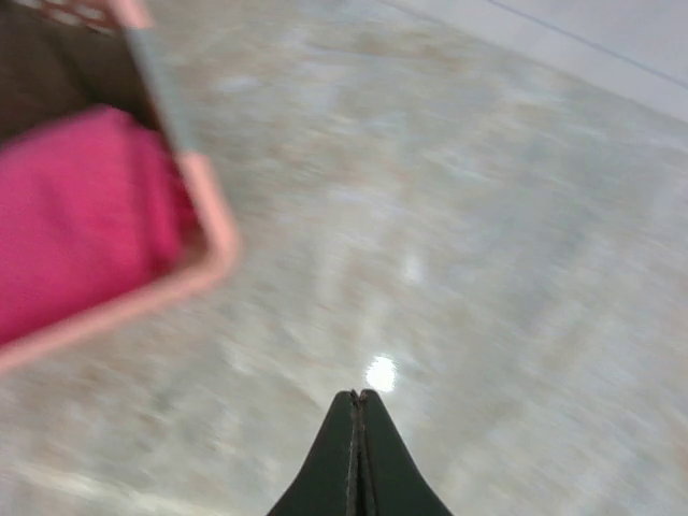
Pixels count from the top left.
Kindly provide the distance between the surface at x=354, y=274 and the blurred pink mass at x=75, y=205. ~17.4 cm
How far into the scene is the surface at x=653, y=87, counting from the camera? The depth is 36.9 cm.
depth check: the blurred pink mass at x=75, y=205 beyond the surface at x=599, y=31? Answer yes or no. no
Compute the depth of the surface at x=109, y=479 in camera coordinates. It's 25.3 cm away.
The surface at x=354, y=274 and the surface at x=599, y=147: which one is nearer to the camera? The surface at x=354, y=274, by the look of it.
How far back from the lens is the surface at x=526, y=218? It's roughly 33.9 cm from the lens.
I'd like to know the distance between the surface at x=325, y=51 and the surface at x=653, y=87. Around 29.0 cm.
